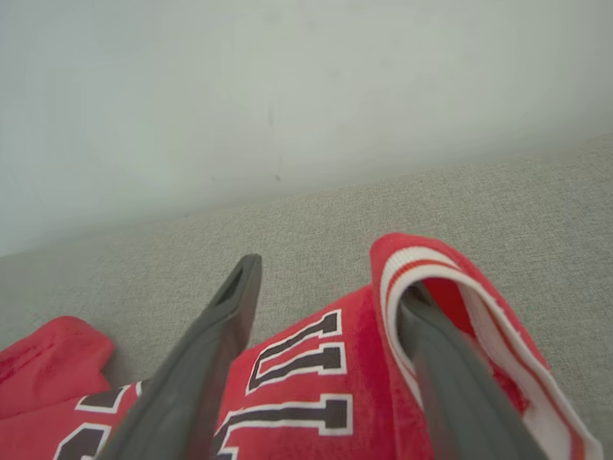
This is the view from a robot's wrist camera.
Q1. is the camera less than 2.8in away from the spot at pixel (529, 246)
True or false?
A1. false

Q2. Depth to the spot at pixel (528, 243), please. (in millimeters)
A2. It's about 158mm away.

